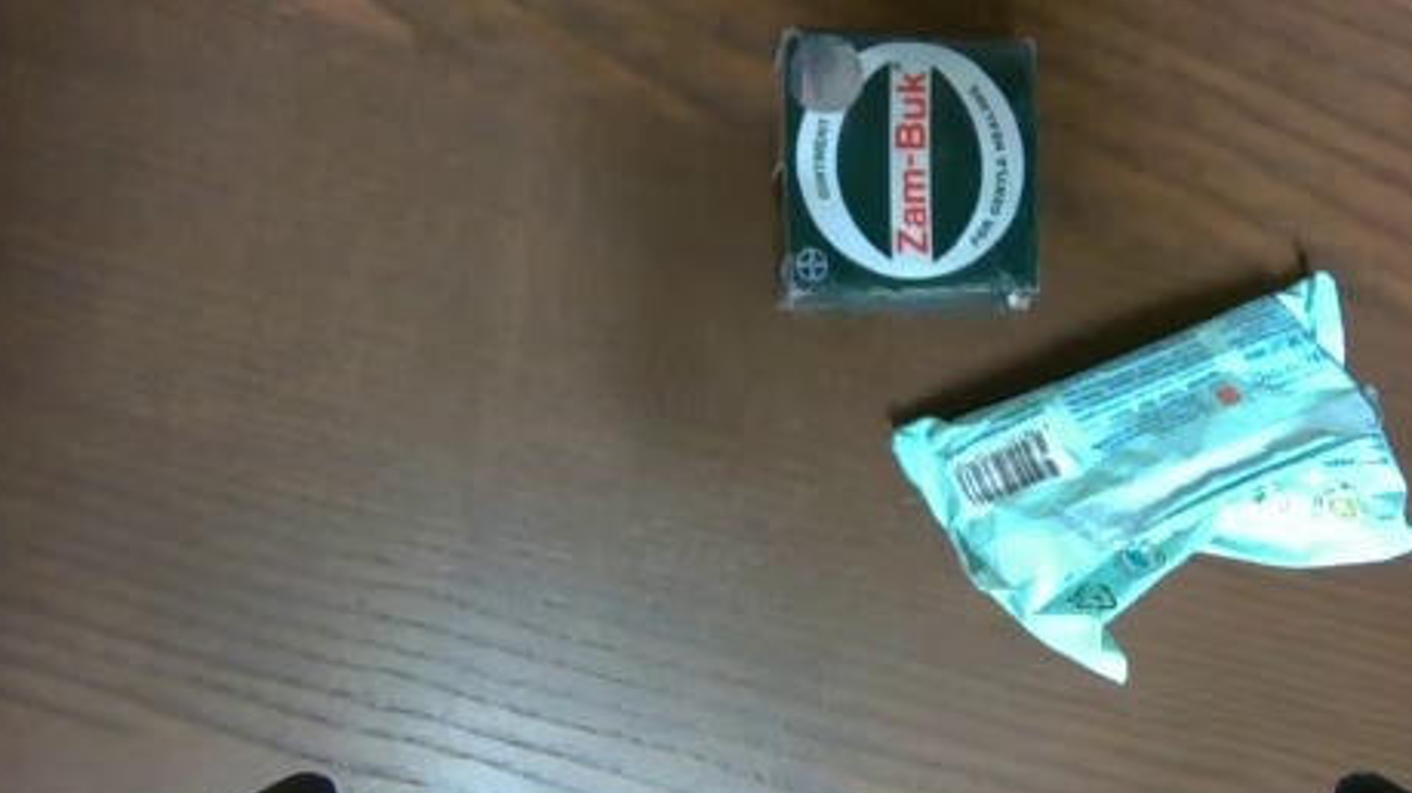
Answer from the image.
Operator: Judging by the image, how wide do you think the green Zam-Buk box is, in inches?
Robot: 2.4 inches
Operator: Distance, the green Zam-Buk box at <912, 109> to the barcode at <1013, 465>, in inches?
Robot: 3.5 inches
Operator: Quick one: depth of the green Zam-Buk box, in inches?
Robot: 9.4 inches
